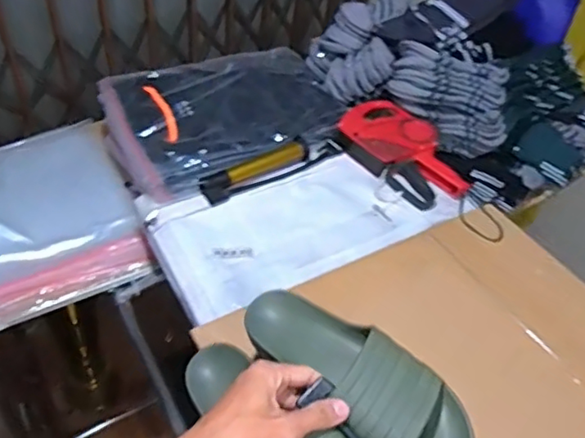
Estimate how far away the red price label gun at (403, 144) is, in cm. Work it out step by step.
Edge pixels: (342, 116), (469, 186)
Physical span ≈ 23.6 cm
Span in the image = sqrt((469 - 342)^2 + (186 - 116)^2) = 145 px
Focal length ≈ 590 px
Depth = focal length * physical span / span in the image = 590 * 23.6 / 145 = 96.0 cm
